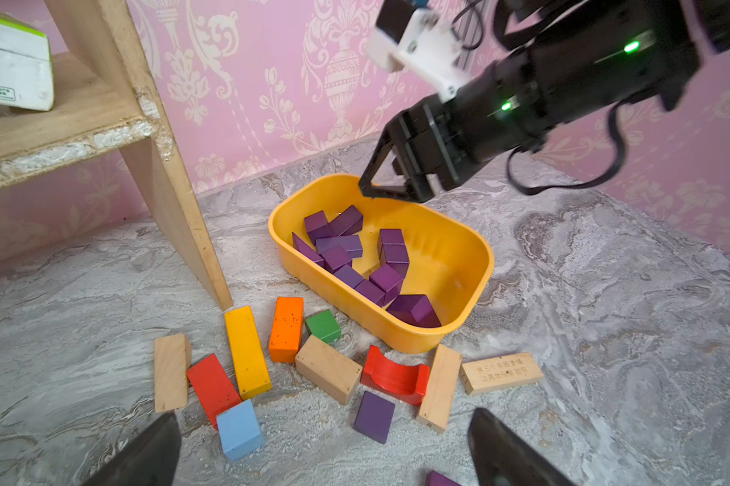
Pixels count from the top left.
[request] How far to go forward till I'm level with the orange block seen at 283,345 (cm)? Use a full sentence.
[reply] To be level with the orange block seen at 283,345, the gripper must still advance 15.9 cm.
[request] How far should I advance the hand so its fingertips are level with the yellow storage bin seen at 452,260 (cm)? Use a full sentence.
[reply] Measured along the approach axis, the fingertips are short of the yellow storage bin seen at 452,260 by 27.0 cm.
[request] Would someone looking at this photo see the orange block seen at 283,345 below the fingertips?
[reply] No.
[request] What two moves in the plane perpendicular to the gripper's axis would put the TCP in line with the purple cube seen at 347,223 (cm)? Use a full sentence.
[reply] In the gripper's frame, pointing the fingers straight at the purple cube seen at 347,223 calls for a shift of 3.1 cm to the right and 6.3 cm down.
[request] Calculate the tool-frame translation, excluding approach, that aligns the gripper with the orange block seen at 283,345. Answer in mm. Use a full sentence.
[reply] Aligning the claw with the orange block seen at 283,345 in the end effector's frame takes 41 mm to the left and 116 mm down.
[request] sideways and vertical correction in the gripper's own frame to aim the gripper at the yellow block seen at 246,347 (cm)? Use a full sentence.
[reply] In the gripper's frame, pointing the fingers straight at the yellow block seen at 246,347 calls for a shift of 8.2 cm to the left and 12.7 cm down.
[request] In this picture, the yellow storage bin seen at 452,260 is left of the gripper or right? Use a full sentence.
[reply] The lateral correction needed for the yellow storage bin seen at 452,260 is to the right.
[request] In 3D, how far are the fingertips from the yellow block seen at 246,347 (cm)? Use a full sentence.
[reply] From the fingertips, the distance to the yellow block seen at 246,347 comes to 22.6 cm.
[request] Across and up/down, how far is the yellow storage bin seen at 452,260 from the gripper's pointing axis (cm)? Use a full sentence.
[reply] To center the yellow storage bin seen at 452,260 on the tool axis, the gripper moves 16.2 cm to the right and 8.5 cm down.
